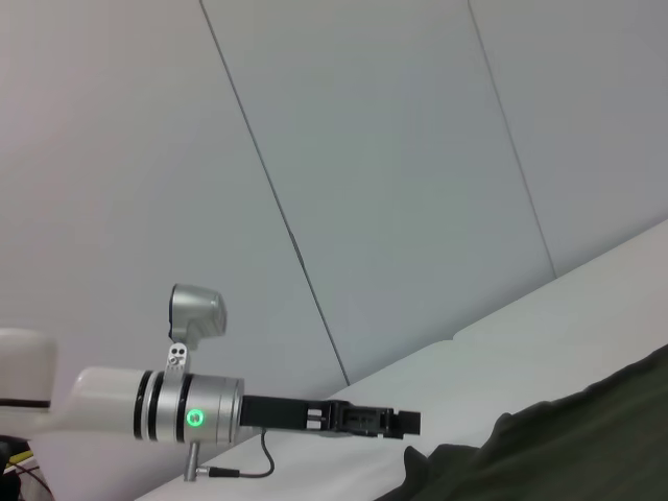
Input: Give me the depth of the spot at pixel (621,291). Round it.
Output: Maybe 85 cm.
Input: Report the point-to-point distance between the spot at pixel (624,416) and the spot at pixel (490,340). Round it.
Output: Around 31 cm.
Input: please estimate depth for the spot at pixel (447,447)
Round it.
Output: Approximately 62 cm.
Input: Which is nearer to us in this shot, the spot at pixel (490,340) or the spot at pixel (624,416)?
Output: Closer: the spot at pixel (624,416)
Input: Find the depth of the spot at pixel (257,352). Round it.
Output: Approximately 86 cm.
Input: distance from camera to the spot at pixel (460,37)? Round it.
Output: Its depth is about 96 cm.
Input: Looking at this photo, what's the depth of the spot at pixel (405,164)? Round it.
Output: Maybe 93 cm.
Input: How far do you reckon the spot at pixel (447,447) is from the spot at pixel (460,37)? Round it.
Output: The distance is about 62 cm.
